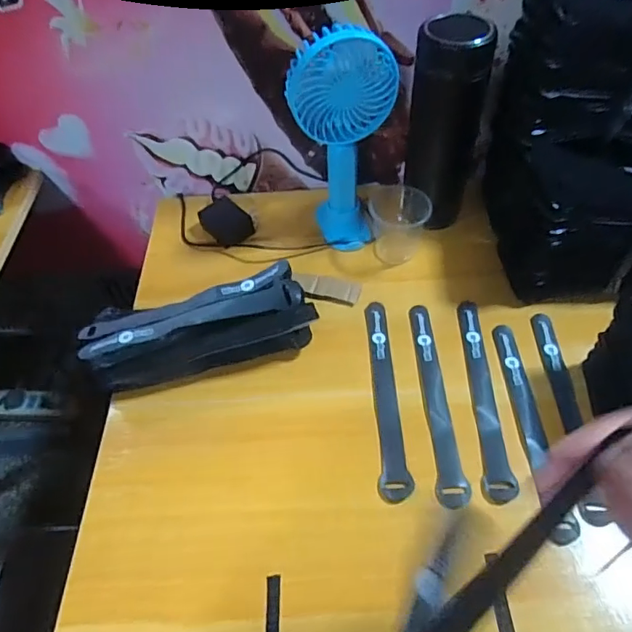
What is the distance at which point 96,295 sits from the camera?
1.101 metres

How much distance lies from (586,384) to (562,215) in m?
0.158

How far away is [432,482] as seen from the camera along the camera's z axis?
41.1cm

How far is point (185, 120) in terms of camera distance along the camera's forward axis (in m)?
0.639

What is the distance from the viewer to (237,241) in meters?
0.619

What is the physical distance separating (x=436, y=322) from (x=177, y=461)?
0.283 metres

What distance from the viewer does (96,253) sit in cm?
107.5

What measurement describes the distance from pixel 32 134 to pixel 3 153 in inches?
1.85

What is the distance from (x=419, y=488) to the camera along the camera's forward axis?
1.338 ft

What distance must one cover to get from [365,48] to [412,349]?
0.292 m

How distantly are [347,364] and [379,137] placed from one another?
0.320 metres

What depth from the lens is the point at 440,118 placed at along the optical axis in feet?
1.723

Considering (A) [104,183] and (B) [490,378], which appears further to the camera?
(A) [104,183]

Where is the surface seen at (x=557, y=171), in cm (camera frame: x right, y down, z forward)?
(23.4, -14.0, 48.7)

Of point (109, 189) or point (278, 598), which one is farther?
point (109, 189)

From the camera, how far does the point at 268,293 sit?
465 millimetres

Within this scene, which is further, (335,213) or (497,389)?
(335,213)

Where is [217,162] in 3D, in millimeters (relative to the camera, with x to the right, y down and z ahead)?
(-134, -209, 683)

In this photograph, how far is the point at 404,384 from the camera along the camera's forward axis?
1.551ft

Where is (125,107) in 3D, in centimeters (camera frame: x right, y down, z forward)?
(-24.2, -26.4, 63.8)

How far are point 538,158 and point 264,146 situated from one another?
0.339m

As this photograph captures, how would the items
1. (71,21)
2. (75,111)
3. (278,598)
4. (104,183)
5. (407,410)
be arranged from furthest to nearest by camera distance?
(104,183)
(75,111)
(71,21)
(407,410)
(278,598)

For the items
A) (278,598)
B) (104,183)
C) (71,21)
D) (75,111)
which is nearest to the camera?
(278,598)
